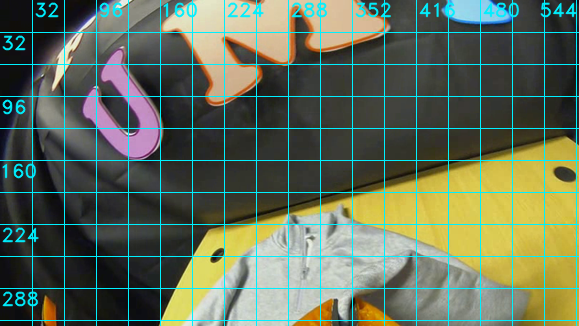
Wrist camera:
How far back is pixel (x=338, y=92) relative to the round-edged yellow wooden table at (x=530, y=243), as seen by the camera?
23.5 centimetres.
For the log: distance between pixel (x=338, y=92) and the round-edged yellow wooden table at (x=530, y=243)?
43.7 centimetres.
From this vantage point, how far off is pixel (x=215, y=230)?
70.5 centimetres.
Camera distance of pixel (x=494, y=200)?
28.3 centimetres.
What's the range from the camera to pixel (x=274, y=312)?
30.5 centimetres.
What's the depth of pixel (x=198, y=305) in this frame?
41.2 centimetres.
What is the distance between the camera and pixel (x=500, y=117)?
32.1 centimetres.
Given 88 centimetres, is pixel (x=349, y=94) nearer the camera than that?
Yes.
